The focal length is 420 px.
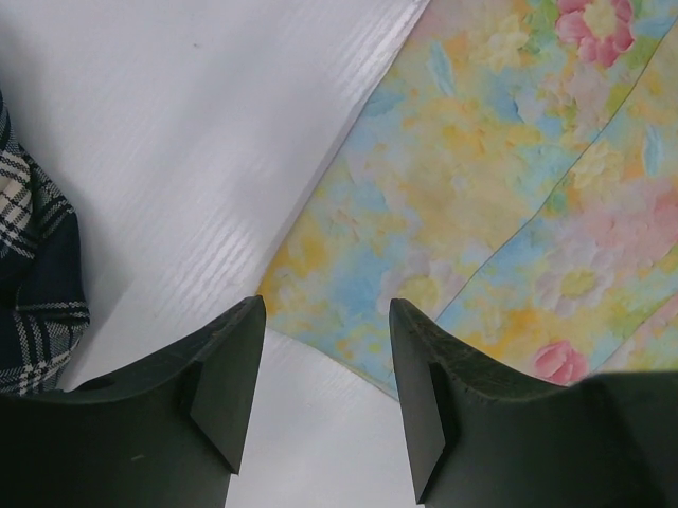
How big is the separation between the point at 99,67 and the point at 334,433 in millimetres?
240

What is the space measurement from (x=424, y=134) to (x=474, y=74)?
0.04 m

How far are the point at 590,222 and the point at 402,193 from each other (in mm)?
113

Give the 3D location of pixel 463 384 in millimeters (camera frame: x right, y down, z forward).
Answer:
(21, 21, 70)

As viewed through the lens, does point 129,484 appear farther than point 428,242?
No

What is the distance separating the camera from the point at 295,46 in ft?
0.68

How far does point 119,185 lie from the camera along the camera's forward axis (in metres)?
0.21

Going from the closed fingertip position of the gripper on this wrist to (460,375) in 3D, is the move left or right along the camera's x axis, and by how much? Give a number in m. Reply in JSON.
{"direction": "right", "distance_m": 0.028}

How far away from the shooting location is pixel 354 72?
0.695 feet

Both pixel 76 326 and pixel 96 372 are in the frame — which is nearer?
pixel 76 326

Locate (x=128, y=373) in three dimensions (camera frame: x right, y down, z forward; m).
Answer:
(-0.042, 0.022, 0.082)

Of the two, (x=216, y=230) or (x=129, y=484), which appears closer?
(x=129, y=484)

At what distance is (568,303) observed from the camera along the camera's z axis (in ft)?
0.82

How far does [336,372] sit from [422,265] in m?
0.08

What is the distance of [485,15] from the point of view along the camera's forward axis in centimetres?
21.0

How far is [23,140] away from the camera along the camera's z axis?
0.20 metres

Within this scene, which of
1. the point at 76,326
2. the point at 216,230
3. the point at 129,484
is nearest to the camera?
the point at 129,484

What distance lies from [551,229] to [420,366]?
18.8 centimetres

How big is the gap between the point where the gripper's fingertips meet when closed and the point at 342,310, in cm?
9.2

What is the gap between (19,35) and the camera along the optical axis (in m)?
0.20

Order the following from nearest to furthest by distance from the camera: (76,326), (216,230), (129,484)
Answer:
(129,484) → (76,326) → (216,230)

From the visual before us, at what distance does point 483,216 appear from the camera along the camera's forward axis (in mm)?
234

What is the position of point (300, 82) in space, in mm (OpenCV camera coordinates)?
(-21, -91, 210)

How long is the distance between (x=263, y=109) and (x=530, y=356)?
21.2 cm

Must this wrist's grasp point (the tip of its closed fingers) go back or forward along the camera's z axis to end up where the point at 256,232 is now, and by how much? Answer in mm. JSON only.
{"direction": "forward", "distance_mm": 77}

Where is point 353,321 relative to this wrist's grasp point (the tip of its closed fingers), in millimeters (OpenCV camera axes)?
(12, 20, 93)

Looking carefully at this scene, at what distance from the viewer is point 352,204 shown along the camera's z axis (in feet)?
0.74
